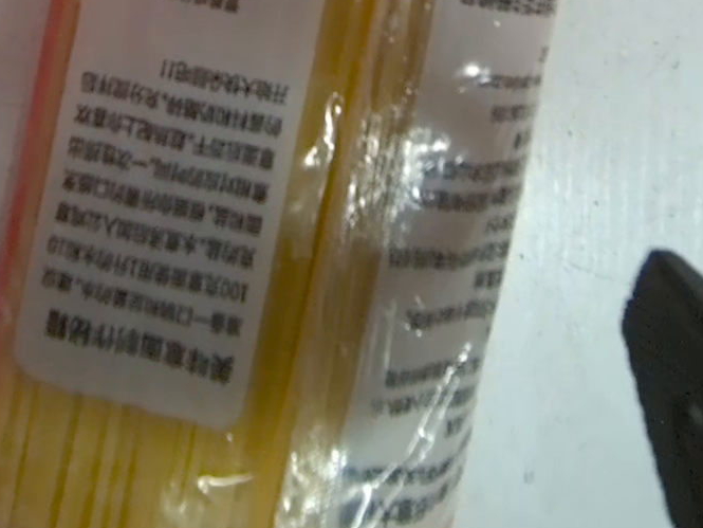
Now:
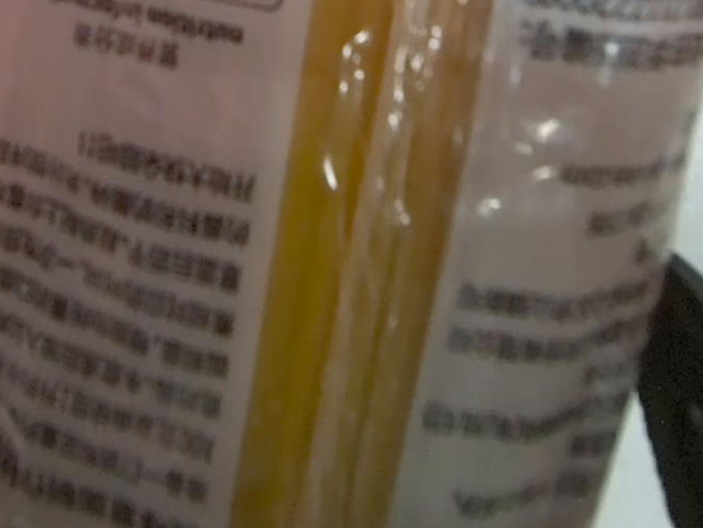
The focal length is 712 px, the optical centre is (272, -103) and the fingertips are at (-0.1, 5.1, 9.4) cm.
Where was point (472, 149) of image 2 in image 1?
[426, 63]
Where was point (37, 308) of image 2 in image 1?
[113, 201]
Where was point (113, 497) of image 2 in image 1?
[168, 340]
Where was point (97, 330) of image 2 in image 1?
[162, 210]
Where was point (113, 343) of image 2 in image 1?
[175, 217]
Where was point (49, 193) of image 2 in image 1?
[129, 111]
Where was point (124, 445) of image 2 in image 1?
[179, 298]
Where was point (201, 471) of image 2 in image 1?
[237, 310]
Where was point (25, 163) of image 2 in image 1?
[110, 90]
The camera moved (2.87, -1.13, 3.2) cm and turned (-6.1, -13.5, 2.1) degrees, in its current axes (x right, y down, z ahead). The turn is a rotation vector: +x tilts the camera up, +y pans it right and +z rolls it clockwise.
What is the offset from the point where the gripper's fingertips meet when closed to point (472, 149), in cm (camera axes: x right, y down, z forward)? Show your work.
Match in image 1: (426, 63)
Lens distortion: small
With the camera's turn undone = (426, 63) rotated by (6.1, 13.5, -2.1) degrees = (615, -14)
Disparity in y = -14 - 149 = -163 px
Pixels from centre = -14 - (-103) = 89 px
Depth = (focal length * move down - pixels from centre * move ahead) / disparity = (712 * (-1.13) - 89 * 3.2) / (-163) = (-804.56 - 284.8) / (-163) = -1089.36 / (-163) = 6.7 cm
Right of the camera ≈ 1.9 cm
Down from the camera ≈ 2.2 cm
From the fingertips = (right, down, depth) - fingertips = (1.9, 2.2, 6.7) - (-0.1, 5.1, 9.4) = (2.0, -2.9, -2.7) cm
Between the fingers? no
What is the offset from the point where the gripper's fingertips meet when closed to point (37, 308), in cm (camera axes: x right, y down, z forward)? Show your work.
Match in image 1: (113, 201)
Lens distortion: small
With the camera's turn undone = (113, 201) rotated by (6.1, 13.5, -2.1) degrees = (295, 111)
Disparity in x = 295 - 37 = 258 px
Pixels from centre = 295 - 272 = 23 px
Depth = (focal length * move right - pixels from centre * move ahead) / disparity = (712 * 2.87 - 23 * 3.2) / 258 = (2043.44 - 73.6) / 258 = 1969.84 / 258 = 7.6 cm
Right of the camera ≈ -2.5 cm
Down from the camera ≈ 4.1 cm
From the fingertips = (right, down, depth) - fingertips = (-2.5, 4.1, 7.6) - (-0.1, 5.1, 9.4) = (-2.4, -1.0, -1.8) cm
Between the fingers? maybe
